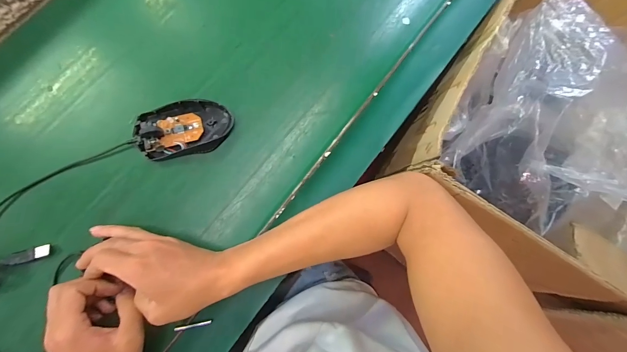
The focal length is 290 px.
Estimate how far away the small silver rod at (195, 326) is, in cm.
32.3
